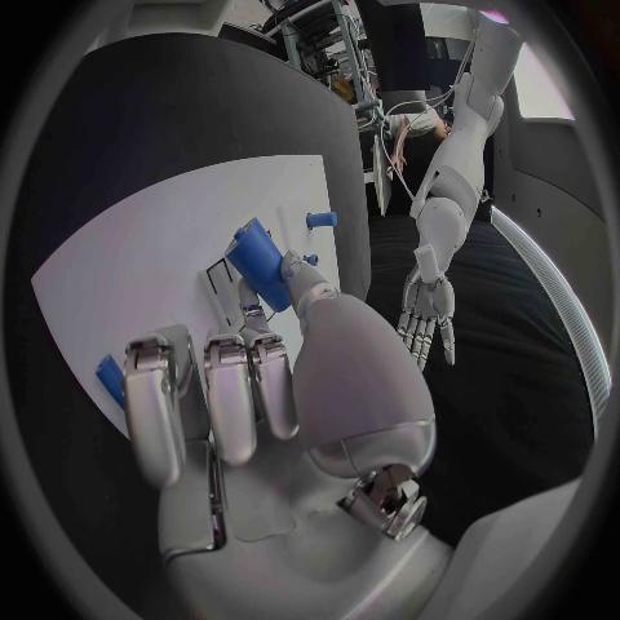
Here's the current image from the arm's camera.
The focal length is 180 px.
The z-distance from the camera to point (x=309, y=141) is 247 millimeters.
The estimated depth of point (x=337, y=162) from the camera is 352 millimeters.
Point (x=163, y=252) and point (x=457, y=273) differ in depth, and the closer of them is point (x=163, y=252).
